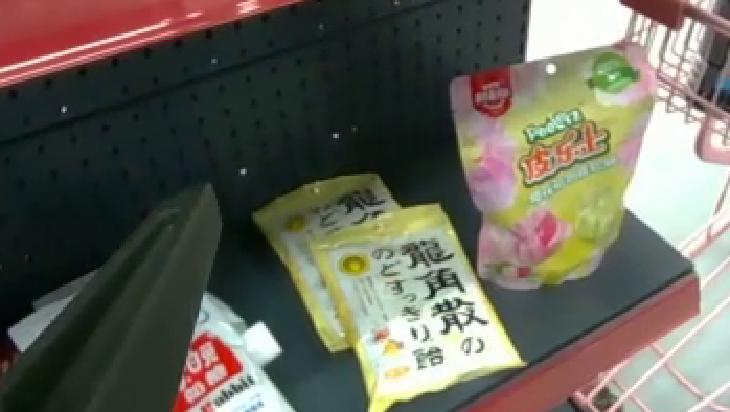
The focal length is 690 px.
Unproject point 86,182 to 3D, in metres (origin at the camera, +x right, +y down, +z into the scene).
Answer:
(-0.228, -0.018, 0.597)

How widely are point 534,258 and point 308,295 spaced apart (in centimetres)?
19.7

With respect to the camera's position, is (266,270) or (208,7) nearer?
(208,7)

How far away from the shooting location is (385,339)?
543 mm

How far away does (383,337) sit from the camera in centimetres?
54.5

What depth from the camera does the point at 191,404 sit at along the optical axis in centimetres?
50.4

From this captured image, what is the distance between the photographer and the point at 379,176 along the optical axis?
712 millimetres

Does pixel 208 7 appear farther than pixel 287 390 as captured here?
No

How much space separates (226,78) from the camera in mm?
606

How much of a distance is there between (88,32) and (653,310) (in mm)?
522

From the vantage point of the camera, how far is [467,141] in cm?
52.2

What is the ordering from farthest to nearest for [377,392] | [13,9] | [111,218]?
[111,218], [377,392], [13,9]

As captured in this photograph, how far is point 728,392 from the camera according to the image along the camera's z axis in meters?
1.027

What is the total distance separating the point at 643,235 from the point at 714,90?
14.6cm

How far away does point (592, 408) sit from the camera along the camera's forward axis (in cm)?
91.3

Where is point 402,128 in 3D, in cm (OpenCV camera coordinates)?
(4.1, -8.0, 72.6)

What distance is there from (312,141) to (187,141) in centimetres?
12.1

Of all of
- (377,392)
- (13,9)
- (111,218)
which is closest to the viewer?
(13,9)

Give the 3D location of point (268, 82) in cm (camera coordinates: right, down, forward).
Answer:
(-8.3, -10.8, 62.7)

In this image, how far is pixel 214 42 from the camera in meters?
0.586

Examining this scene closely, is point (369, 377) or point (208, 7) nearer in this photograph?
point (208, 7)

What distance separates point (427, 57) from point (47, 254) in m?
0.391

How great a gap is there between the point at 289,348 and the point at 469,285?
6.30 inches
